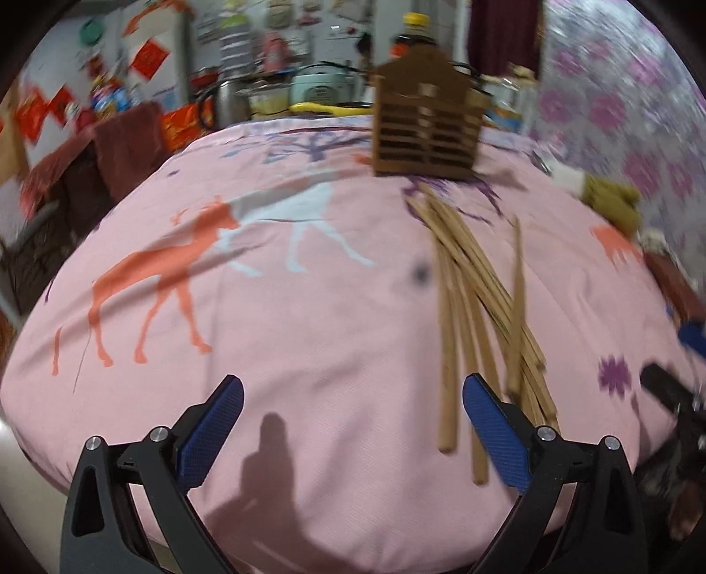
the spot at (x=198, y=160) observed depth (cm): 41
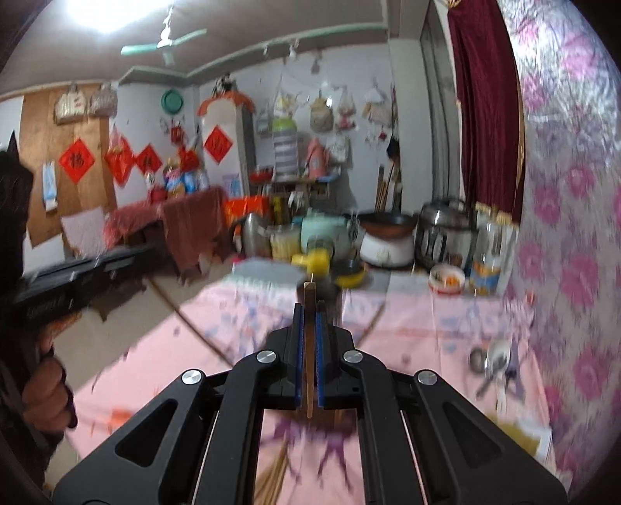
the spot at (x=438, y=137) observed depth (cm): 179
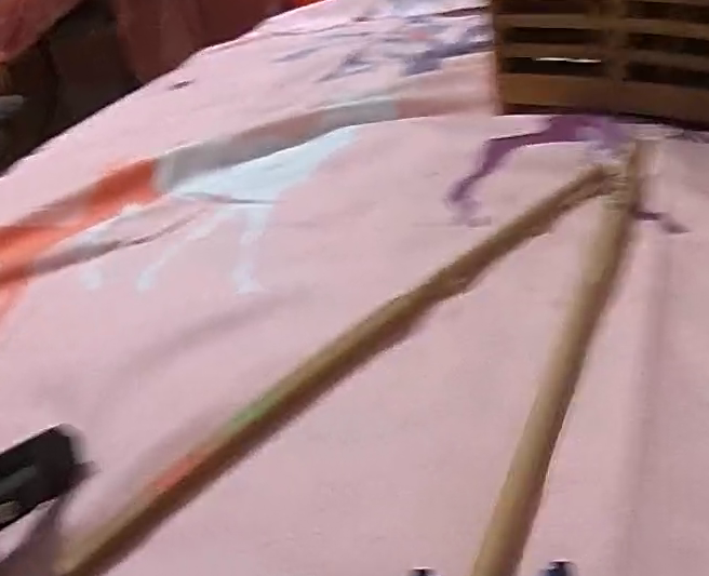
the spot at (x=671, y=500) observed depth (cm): 12
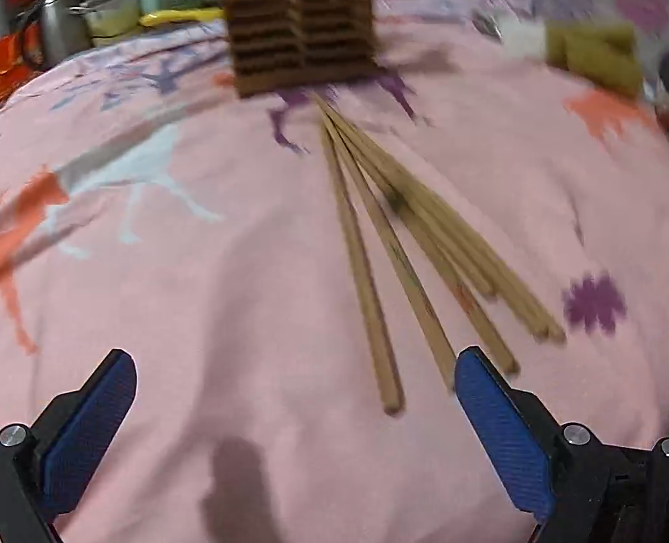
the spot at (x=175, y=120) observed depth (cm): 31
